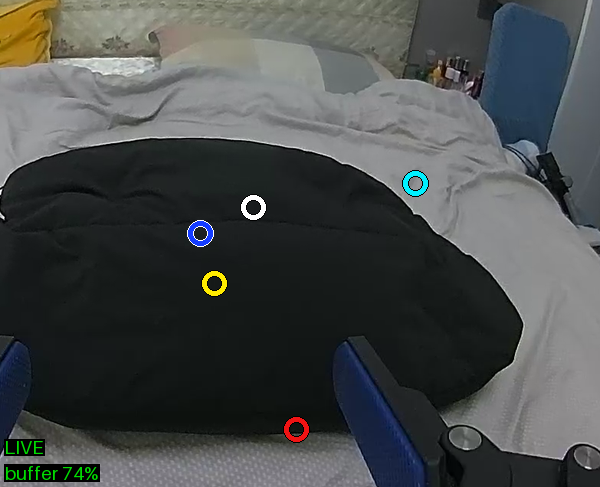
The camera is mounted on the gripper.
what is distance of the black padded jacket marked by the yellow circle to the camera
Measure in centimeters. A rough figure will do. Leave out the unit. 36
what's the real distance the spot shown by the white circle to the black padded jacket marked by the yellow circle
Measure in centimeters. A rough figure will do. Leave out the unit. 10
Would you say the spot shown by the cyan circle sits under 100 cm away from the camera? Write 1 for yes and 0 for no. 1
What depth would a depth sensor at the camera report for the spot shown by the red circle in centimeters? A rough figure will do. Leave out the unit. 38
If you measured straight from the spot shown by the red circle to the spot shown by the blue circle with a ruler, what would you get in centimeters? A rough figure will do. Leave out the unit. 18
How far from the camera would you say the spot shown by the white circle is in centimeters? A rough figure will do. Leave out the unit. 42
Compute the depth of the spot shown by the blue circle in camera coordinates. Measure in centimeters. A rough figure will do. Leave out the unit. 38
